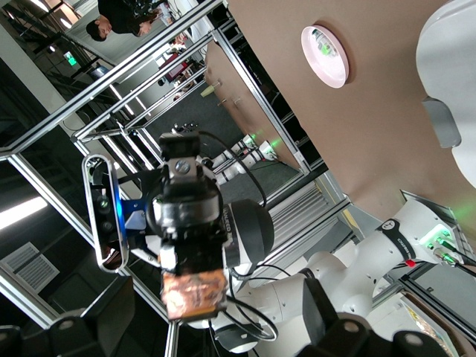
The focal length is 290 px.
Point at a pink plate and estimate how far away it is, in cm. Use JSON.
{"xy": [324, 53], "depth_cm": 75.8}
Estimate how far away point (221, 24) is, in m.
1.994
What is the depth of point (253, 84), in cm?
202.4
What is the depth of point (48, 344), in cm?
9.8
